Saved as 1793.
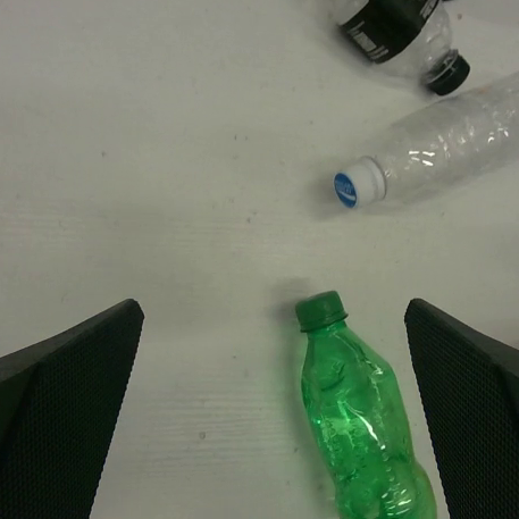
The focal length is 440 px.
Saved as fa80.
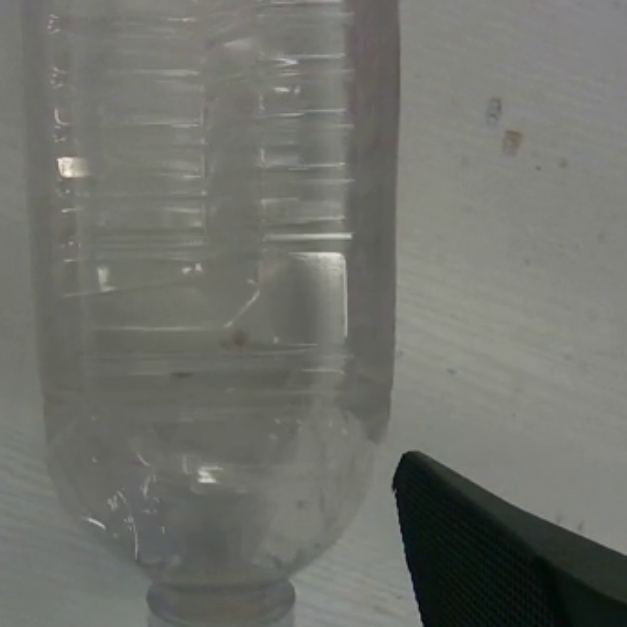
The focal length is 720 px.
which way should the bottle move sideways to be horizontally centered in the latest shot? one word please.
right
